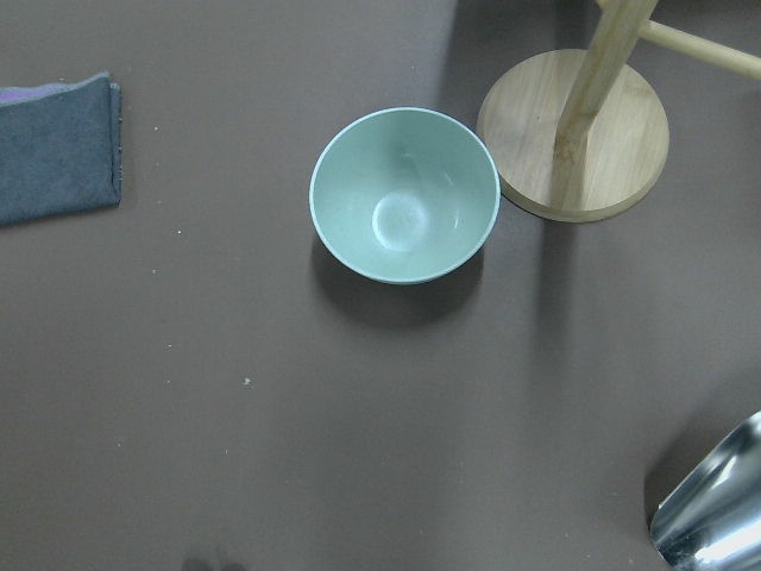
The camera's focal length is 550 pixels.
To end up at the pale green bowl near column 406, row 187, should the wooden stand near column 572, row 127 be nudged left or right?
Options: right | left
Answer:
left
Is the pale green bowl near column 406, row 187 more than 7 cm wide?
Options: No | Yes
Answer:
Yes
